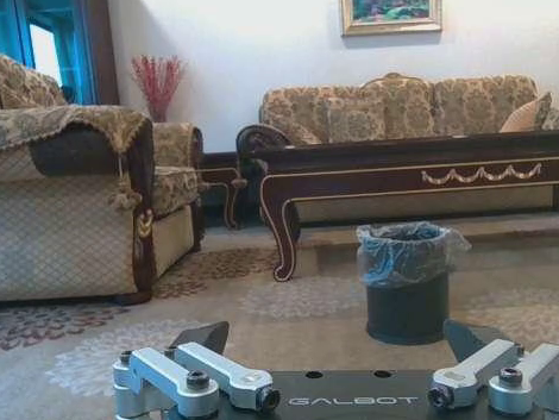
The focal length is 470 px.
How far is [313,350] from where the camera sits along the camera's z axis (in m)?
1.163

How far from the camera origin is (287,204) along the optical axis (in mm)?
1738

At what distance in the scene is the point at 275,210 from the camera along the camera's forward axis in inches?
70.16

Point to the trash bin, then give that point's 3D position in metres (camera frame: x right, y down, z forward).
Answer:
(407, 283), at (0.316, 0.183, 1.134)

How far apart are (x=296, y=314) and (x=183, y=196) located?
0.859 meters

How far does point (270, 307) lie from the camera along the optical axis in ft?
4.985

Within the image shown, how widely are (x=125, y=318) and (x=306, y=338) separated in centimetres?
63.2

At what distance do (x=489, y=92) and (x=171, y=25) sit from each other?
249.2cm

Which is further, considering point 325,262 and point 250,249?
point 250,249

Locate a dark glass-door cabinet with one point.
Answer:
(16, 2)

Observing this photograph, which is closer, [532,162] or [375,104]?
[532,162]

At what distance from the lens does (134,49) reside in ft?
12.513

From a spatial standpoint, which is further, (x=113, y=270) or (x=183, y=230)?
(x=183, y=230)

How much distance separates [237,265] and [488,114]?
2329 mm

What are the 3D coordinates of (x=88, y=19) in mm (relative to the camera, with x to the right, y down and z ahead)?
(-1338, -1340, 3431)

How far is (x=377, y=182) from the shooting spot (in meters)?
1.754

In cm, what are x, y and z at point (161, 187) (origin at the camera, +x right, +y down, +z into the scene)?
(-44.5, -8.4, 181.9)

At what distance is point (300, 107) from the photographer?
137.51 inches

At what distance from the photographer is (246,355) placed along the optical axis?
3.851 ft

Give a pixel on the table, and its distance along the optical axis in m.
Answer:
(478,164), 1.723 m
